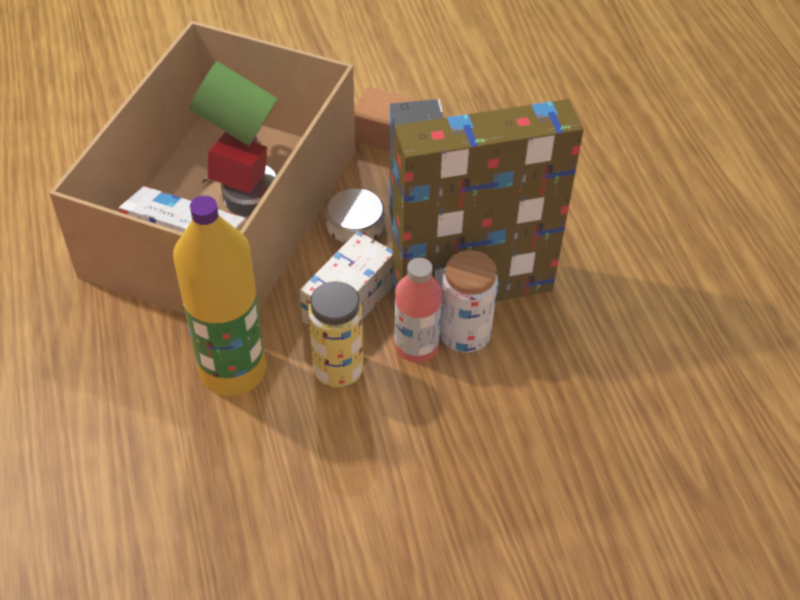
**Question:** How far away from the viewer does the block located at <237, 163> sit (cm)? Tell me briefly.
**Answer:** About 158 cm.

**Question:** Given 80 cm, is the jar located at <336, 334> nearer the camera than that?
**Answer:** No

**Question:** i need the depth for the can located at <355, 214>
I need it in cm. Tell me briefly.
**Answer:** Around 161 cm.

